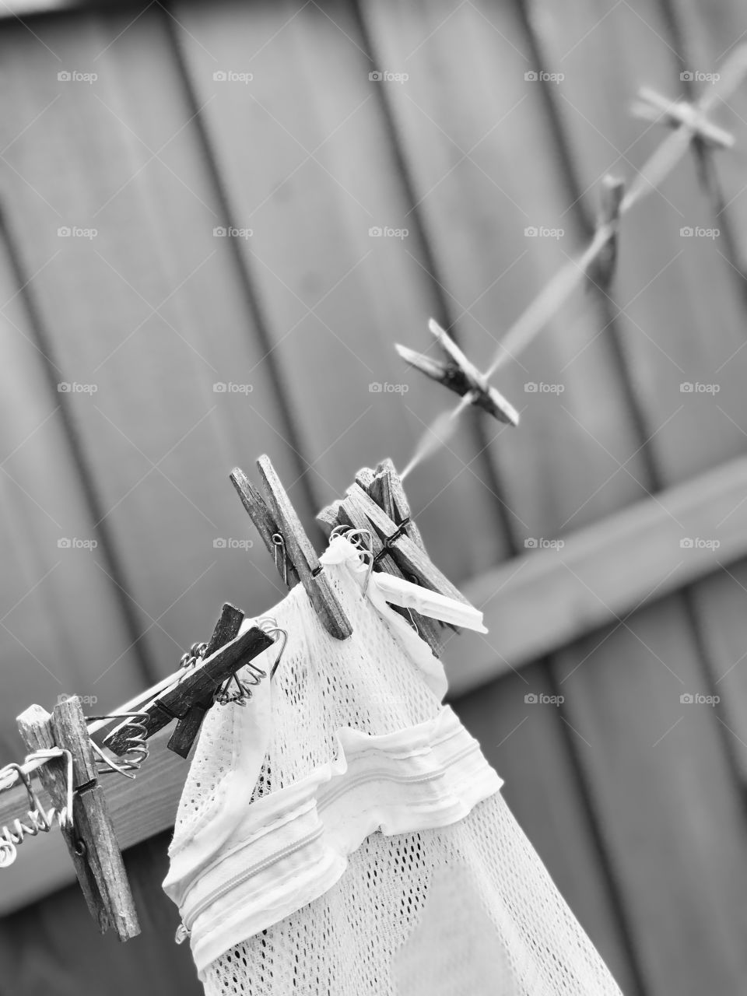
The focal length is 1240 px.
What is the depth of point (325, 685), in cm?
43.0
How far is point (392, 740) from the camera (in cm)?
42.5
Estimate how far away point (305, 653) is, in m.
0.423
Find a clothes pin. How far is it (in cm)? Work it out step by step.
Location: (85, 814)
Endpoints: (39, 706), (124, 939)
Size in pixels = sqrt((124 - 39)^2 + (939 - 706)^2) = 248 px
Actual size ≈ 7.2 cm
Distance from the camera = focal length * actual size / size in pixels = 1240 * 7.2 / 248 = 36.0 cm
